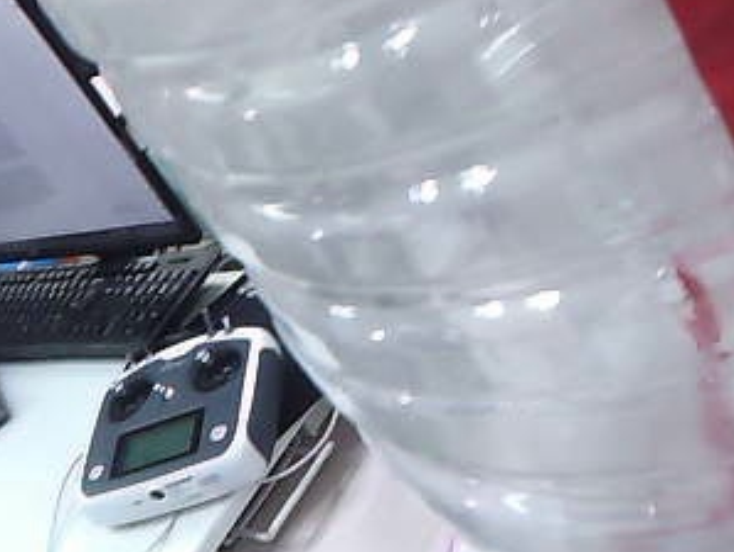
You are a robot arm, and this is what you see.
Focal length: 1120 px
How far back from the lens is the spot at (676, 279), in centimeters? 21.0 centimeters
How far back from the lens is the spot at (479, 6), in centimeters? 18.6 centimeters
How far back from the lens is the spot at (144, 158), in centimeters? 98.0 centimeters
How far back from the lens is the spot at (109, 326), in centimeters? 111.9 centimeters
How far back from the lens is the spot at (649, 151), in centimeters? 19.6 centimeters
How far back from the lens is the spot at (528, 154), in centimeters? 20.1 centimeters
